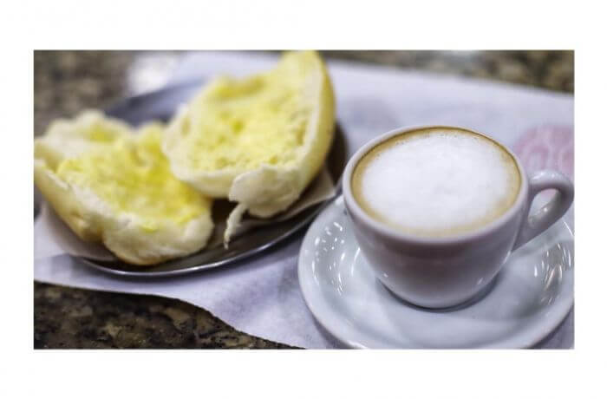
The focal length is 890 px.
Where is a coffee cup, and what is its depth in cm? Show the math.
Pixel: (444, 211)
Edge pixels: (349, 214), (571, 204)
Size in the image = √((571 − 349)² + (214 − 204)²) = 222 px
Real size ≈ 11.0 cm
Distance = focal length × real size / size in the image = 890 × 11.0 / 222 = 44.1 cm
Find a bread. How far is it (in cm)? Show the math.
Pixel: (256, 136)
Edge pixels: (186, 181), (330, 84)
Size in the image = √((330 − 186)² + (181 − 84)²) = 174 px
Real size ≈ 11.3 cm
Distance = focal length × real size / size in the image = 890 × 11.3 / 174 = 57.8 cm
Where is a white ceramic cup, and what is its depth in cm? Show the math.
Pixel: (454, 253)
Edge pixels: (366, 258), (569, 206)
Size in the image = √((569 − 366)² + (258 − 206)²) = 210 px
Real size ≈ 10.3 cm
Distance = focal length × real size / size in the image = 890 × 10.3 / 210 = 43.7 cm
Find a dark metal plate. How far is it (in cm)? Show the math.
Pixel: (238, 244)
Edge pixels: (106, 111), (275, 244)
Size in the image = √((275 − 106)² + (244 − 111)²) = 215 px
Real size ≈ 13.1 cm
Distance = focal length × real size / size in the image = 890 × 13.1 / 215 = 54.2 cm
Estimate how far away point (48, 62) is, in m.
0.782
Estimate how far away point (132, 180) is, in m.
0.564
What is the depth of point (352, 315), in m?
0.466
